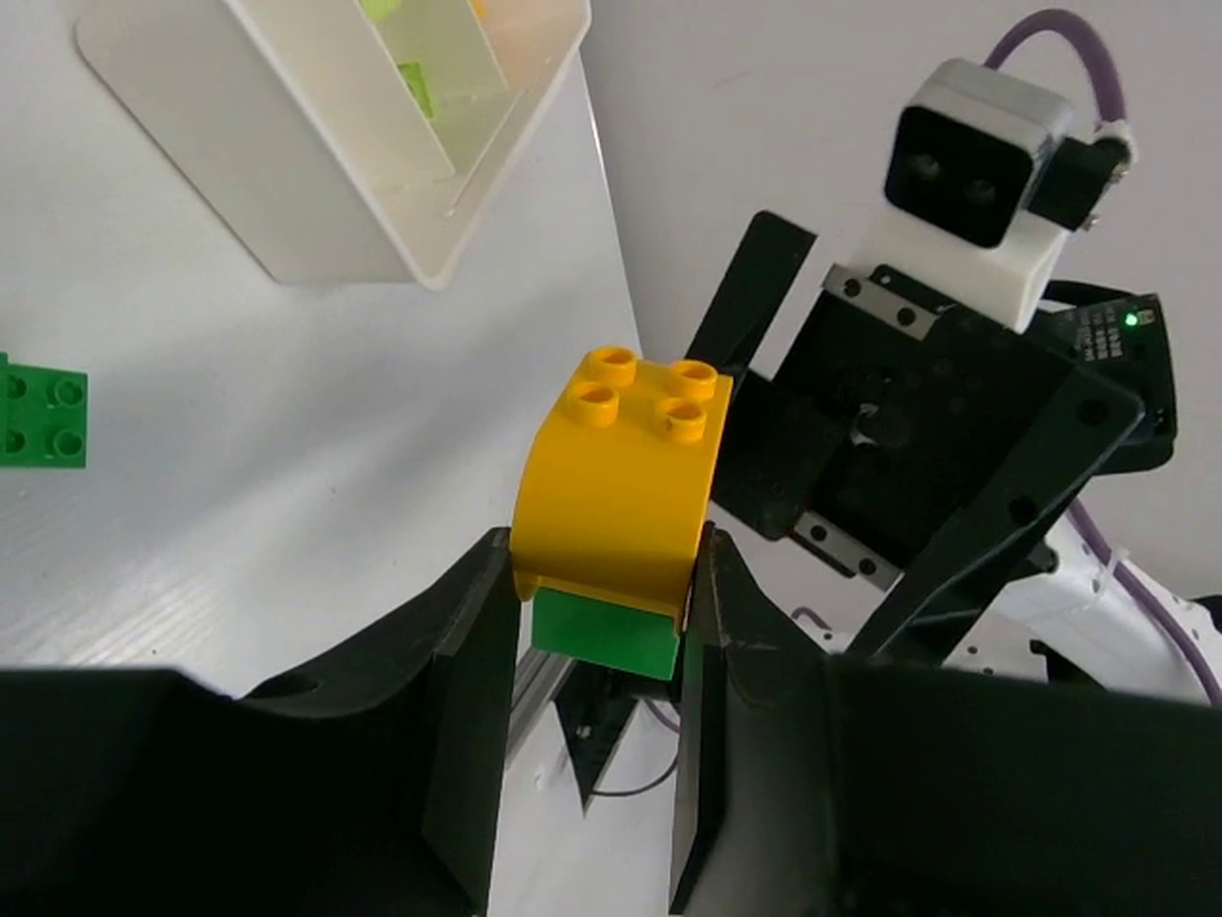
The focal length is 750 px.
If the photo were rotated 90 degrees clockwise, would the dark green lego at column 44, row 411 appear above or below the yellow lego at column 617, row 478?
above
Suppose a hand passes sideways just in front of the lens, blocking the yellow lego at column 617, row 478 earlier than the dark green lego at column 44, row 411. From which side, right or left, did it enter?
right
